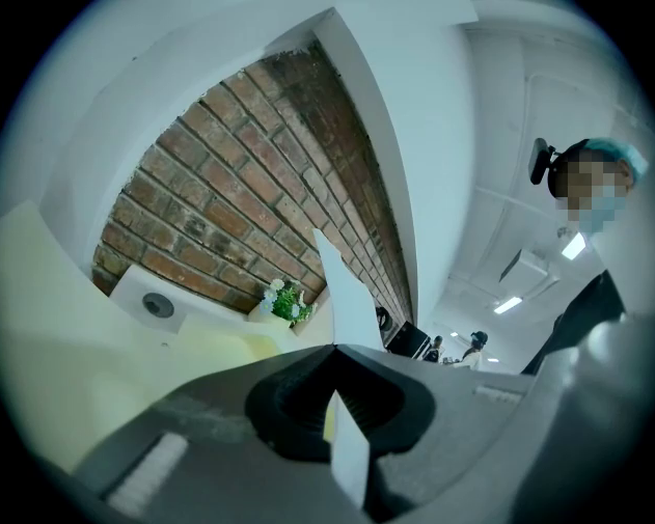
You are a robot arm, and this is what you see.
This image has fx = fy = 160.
The camera sees pixel x=246, y=187 at a depth of 32 cm.
In camera coordinates, pixel x=463, y=229 has a depth of 173 cm.
In camera coordinates, pixel x=284, y=210 has a depth of 40 cm.
Out of pixel x=215, y=167 and pixel x=288, y=239, the one further from the camera is pixel x=288, y=239.
Relative to the camera, pixel x=406, y=158 sits at a depth of 40 cm.
